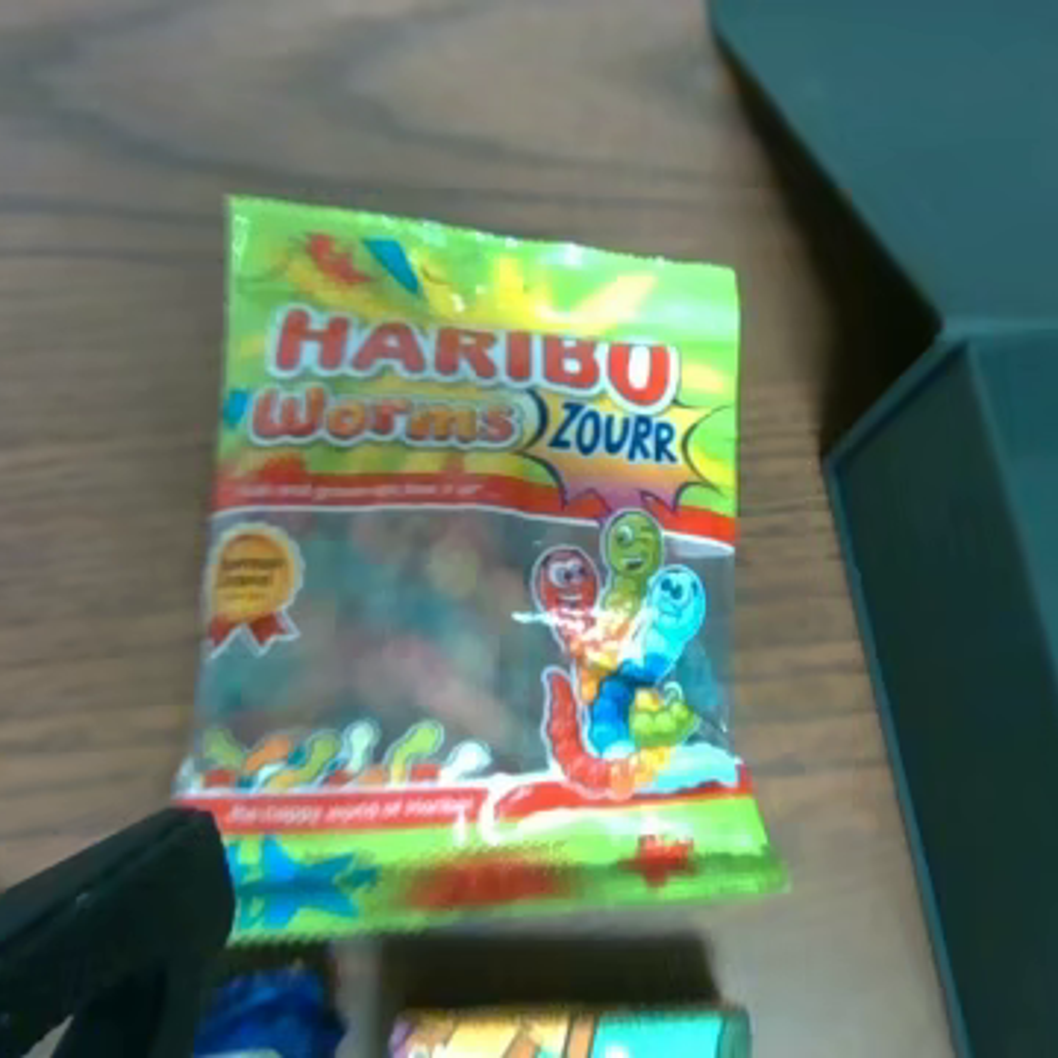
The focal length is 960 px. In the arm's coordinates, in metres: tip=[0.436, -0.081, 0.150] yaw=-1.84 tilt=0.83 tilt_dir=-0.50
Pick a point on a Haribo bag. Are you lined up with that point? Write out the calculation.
Haribo bag: at (459, 762)
Where the gripper would land if lowered straight down: (526, 867)
Error right in the image ≈ -0.018 m
Error up in the image ≈ 0.023 m
Image right, in the arm's axes = (cos(yaw), sin(yaw)) = (cos(-1.84), sin(-1.84)) = (-0.266, -0.964)
Image up, in the arm's axes = (-sin(yaw), cos(yaw)) = (0.964, -0.266)
Move = error right · image right + error up · image up = -0.018 · (-0.266, -0.964) + 0.023 · (0.964, -0.266) = (0.027, 0.011) m
Target = tip + move = (0.436, -0.081) + (0.027, 0.011) = (0.463, -0.070) m
Length of the move = √(0.027² + 0.011²) = 0.029 m
Lined up (within 0.02 m)? 0.029 ≥ 0.02, so no
